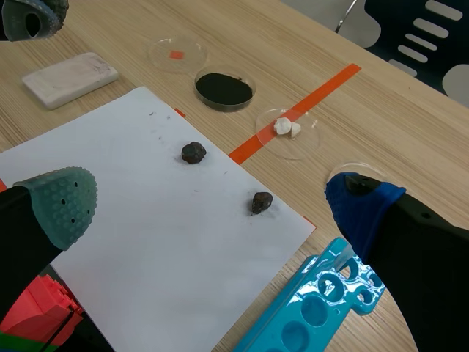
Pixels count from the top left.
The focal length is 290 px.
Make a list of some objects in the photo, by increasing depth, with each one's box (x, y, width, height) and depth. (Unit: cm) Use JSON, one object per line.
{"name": "red plastic object", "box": [0, 275, 83, 70], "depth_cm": 19.2}
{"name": "white paper sheet", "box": [0, 88, 314, 264], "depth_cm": 27.4}
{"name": "dark rock", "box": [252, 192, 21, 22], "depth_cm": 29.8}
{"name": "dark rock", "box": [182, 142, 25, 22], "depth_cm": 32.4}
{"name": "white rectangular block", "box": [23, 53, 96, 56], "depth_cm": 35.9}
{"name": "clear petri dish", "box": [326, 162, 62, 23], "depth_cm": 36.6}
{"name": "white rock", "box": [273, 117, 19, 18], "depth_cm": 37.1}
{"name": "white rock", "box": [291, 122, 10, 17], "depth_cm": 37.3}
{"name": "clear petri dish", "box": [256, 108, 65, 52], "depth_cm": 38.1}
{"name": "petri dish with black powder", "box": [195, 65, 61, 47], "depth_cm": 41.0}
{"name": "red plastic object", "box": [169, 51, 16, 8], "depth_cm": 44.5}
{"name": "clear petri dish", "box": [148, 37, 59, 36], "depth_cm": 44.5}
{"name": "black chair", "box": [365, 0, 104, 94], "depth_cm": 92.3}

